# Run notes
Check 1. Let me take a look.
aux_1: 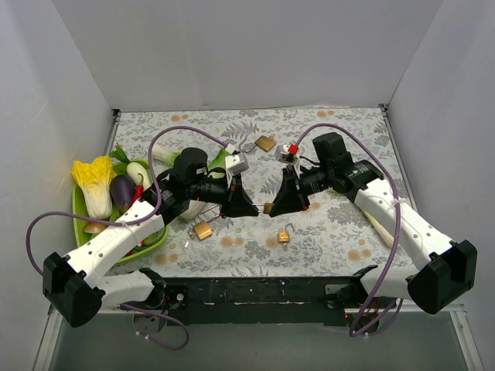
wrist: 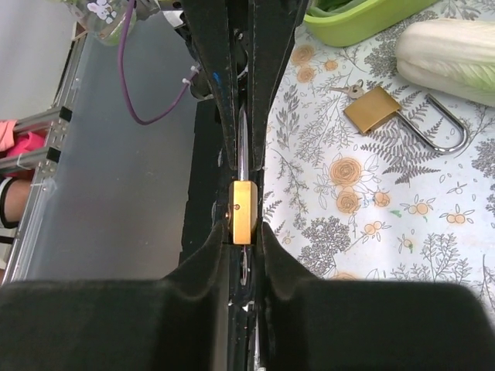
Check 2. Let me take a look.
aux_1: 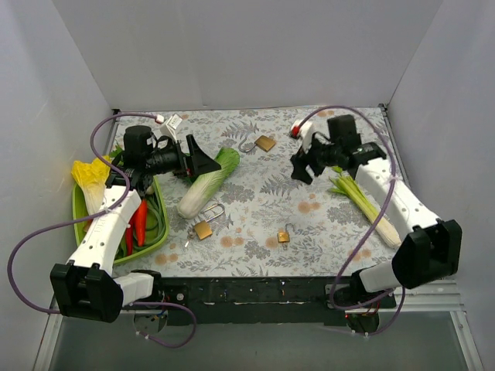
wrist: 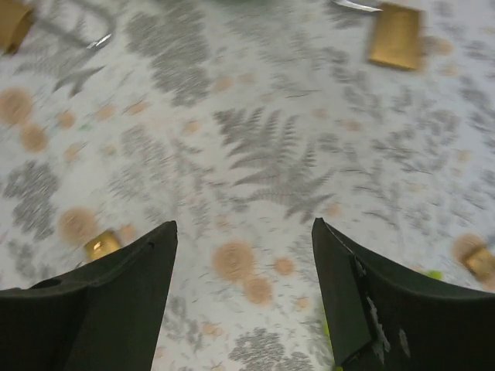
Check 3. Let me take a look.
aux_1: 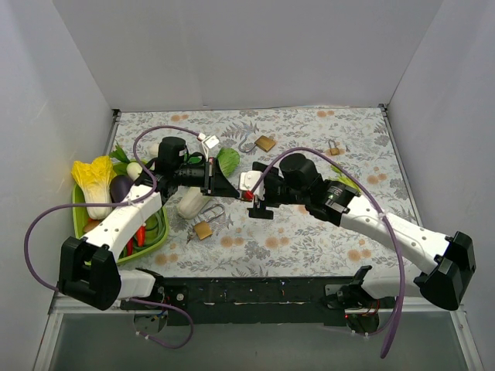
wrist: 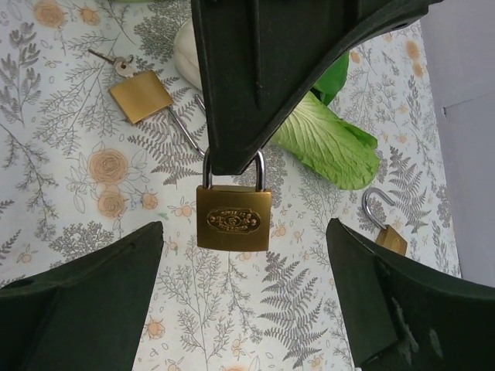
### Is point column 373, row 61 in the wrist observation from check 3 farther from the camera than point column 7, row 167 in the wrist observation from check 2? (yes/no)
Yes

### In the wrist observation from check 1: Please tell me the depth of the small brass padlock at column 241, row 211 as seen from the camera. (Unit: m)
About 0.123 metres

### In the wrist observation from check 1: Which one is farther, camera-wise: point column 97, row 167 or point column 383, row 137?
Point column 97, row 167

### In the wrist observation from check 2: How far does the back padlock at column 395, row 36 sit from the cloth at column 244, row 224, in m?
About 0.259 metres

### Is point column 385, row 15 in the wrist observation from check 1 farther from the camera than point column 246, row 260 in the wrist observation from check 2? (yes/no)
Yes

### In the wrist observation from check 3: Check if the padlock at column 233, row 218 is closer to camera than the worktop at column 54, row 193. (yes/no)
Yes

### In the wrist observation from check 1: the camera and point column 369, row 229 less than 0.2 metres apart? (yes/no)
No

